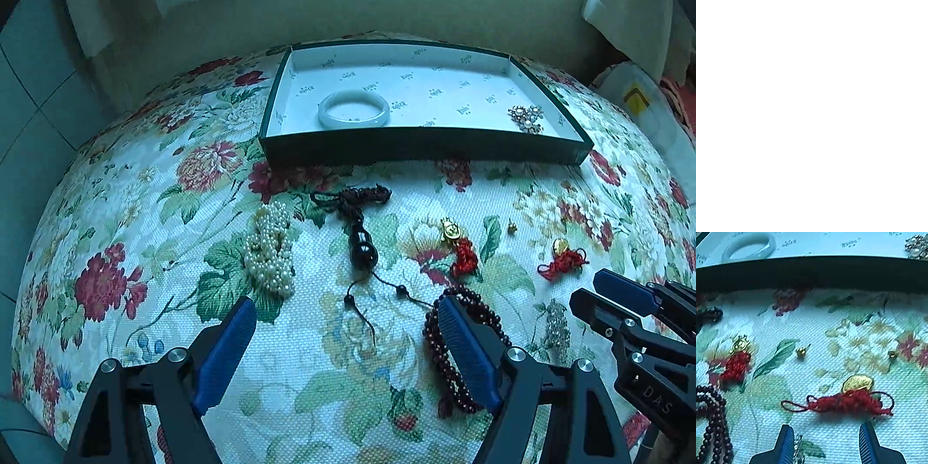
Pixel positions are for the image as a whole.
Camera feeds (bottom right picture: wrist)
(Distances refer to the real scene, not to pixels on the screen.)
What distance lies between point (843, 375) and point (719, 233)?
0.30 metres

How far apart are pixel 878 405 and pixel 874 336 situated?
5.8 centimetres

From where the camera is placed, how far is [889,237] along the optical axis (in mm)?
260

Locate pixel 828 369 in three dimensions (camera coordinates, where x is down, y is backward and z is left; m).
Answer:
(0.015, -0.173, -0.011)

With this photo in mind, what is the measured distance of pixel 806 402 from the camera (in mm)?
162

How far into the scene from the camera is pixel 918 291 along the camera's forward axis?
7.82 inches

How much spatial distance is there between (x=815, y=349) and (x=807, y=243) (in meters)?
0.15

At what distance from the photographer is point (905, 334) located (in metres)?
0.18

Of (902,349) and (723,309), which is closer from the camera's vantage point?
(902,349)

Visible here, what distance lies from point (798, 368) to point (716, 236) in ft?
0.88

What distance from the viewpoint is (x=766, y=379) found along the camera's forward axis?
0.587 ft

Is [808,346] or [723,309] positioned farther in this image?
[723,309]

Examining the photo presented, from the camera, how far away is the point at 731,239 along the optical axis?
0.34 meters

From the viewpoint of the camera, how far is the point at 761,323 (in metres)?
0.21

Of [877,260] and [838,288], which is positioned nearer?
[877,260]

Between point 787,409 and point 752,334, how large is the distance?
7.8 centimetres

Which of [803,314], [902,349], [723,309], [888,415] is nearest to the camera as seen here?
[888,415]

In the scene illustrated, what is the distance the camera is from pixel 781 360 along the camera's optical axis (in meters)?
0.19

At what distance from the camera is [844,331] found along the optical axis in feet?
0.63

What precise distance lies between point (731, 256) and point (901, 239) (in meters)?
0.21

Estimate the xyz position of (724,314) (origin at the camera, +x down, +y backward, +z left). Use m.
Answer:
(-0.034, -0.234, 0.085)

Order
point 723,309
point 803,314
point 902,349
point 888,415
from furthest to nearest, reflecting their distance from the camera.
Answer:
1. point 723,309
2. point 803,314
3. point 902,349
4. point 888,415

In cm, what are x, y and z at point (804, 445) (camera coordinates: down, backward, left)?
(5.9, -14.4, 0.5)
